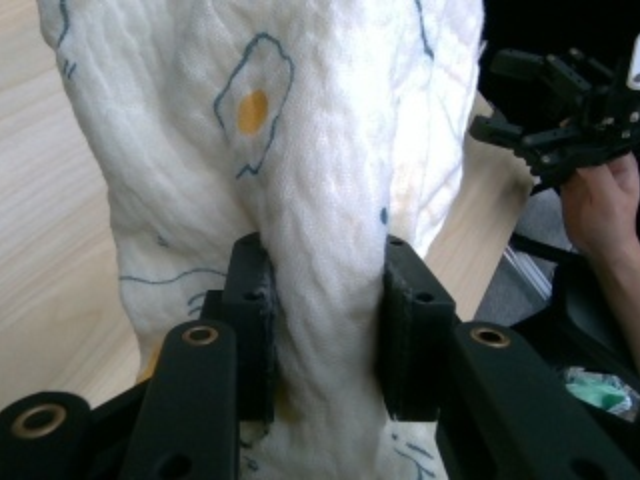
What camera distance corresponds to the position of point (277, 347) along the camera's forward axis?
9.0 cm

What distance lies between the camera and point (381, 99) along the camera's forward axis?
0.08 m

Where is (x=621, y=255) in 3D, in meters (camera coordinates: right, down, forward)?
(0.291, 0.015, 0.449)

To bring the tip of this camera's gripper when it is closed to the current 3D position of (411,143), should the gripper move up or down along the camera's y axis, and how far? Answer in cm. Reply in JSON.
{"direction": "up", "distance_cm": 3.1}

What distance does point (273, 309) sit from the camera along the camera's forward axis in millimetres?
86

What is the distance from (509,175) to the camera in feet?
1.67

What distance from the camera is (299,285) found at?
8.5cm

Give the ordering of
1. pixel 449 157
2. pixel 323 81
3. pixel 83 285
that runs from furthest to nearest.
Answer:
pixel 83 285 → pixel 449 157 → pixel 323 81

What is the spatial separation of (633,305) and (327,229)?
0.51 meters

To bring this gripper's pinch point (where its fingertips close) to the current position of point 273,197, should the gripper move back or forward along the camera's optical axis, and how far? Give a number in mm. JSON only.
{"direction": "back", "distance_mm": 28}

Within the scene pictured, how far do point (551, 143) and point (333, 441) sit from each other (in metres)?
0.37

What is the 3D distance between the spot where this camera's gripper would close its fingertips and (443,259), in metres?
0.32

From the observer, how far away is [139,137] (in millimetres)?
95

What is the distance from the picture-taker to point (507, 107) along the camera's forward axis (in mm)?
530

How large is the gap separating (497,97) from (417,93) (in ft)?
1.60

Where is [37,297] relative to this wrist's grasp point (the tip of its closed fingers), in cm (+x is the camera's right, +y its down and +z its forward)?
(-15.3, 2.4, 10.8)

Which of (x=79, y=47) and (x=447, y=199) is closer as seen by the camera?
(x=79, y=47)

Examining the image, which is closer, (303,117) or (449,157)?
(303,117)

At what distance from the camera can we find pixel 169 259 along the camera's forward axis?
0.11 metres

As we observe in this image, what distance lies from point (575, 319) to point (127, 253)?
0.50 meters

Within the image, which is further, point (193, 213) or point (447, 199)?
point (447, 199)

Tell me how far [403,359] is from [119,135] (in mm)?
76

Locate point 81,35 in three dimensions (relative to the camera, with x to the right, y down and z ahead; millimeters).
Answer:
(-51, -44, 88)

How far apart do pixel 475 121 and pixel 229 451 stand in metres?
0.40

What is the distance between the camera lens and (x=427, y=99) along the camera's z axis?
109mm

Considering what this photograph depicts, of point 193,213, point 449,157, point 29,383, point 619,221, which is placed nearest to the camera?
point 193,213

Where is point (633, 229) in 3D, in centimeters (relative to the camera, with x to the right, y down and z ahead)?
(29.3, -1.0, 43.5)
